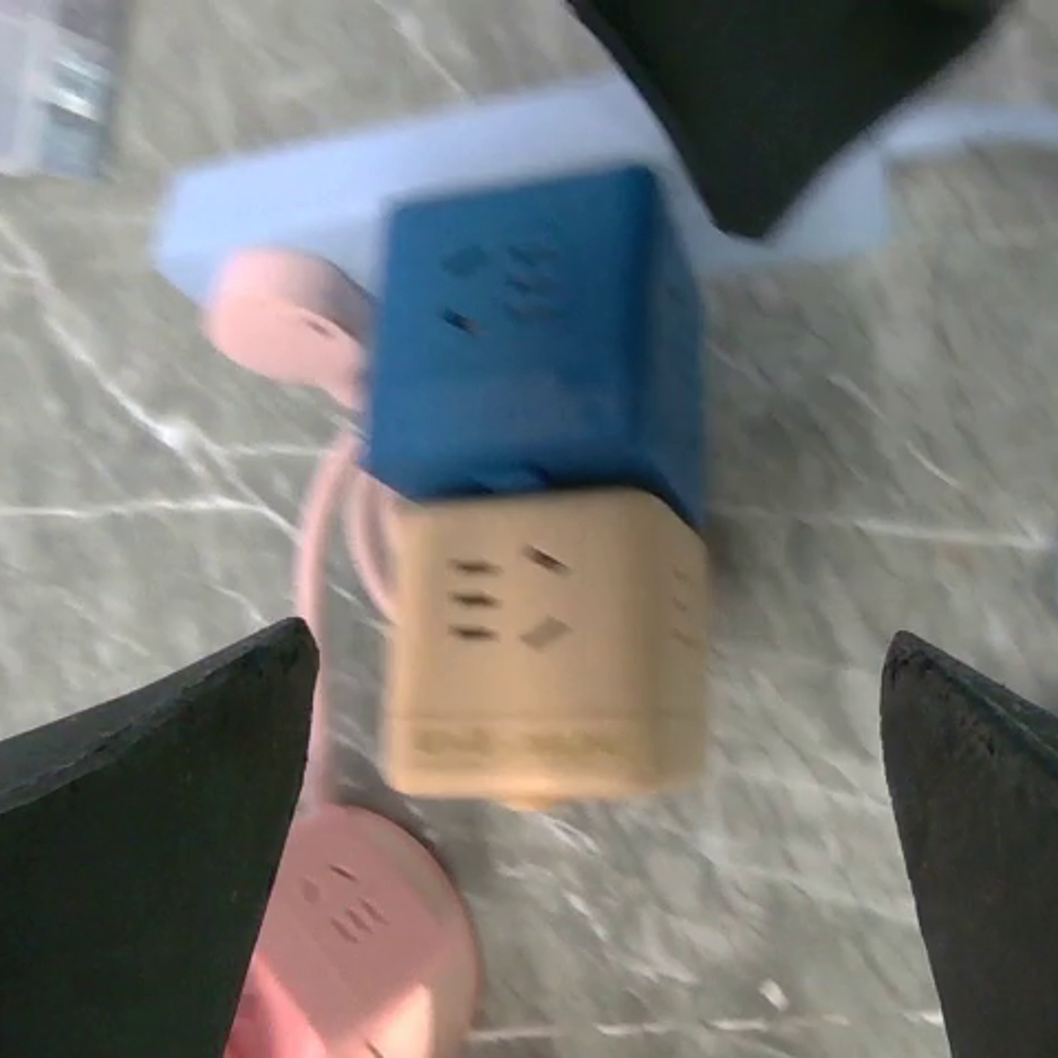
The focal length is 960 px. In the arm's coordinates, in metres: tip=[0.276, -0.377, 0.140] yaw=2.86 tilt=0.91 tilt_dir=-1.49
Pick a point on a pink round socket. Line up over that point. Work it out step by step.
Pink round socket: at (285, 314)
Where the gripper would land: (674, 620)
Offset right in the image ≈ -0.102 m
Offset up in the image ≈ 0.063 m
Image right, in the arm's axes = (cos(yaw), sin(yaw)) = (cos(2.86), sin(2.86)) = (-0.961, 0.278)
Image up, in the arm's axes = (-sin(yaw), cos(yaw)) = (-0.278, -0.961)
Move = offset right * image right + offset up * image up = -0.102 * (-0.961, 0.278) + 0.063 * (-0.278, -0.961) = (0.081, -0.089) m
Target = tip + move = (0.276, -0.377) + (0.081, -0.089) = (0.357, -0.466) m
Distance to move = sqrt(0.081^2 + (-0.089)^2) = 0.120 m
Lined up to begin with (within 0.02 m)? 0.120 >= 0.02, so no
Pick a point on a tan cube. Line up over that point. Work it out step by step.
Tan cube: at (552, 638)
Where the gripper would land: (674, 620)
Offset right in the image ≈ -0.020 m
Offset up in the image ≈ -0.003 m
Image right, in the arm's axes = (cos(yaw), sin(yaw)) = (cos(2.86), sin(2.86)) = (-0.961, 0.278)
Image up, in the arm's axes = (-sin(yaw), cos(yaw)) = (-0.278, -0.961)
Move = offset right * image right + offset up * image up = -0.020 * (-0.961, 0.278) + (-0.003) * (-0.278, -0.961) = (0.020, -0.003) m
Target = tip + move = (0.276, -0.377) + (0.020, -0.003) = (0.296, -0.380) m
Distance to move = sqrt(0.020^2 + (-0.003)^2) = 0.02022 m
Lined up to begin with (within 0.02 m)? 0.02022 >= 0.02, so no
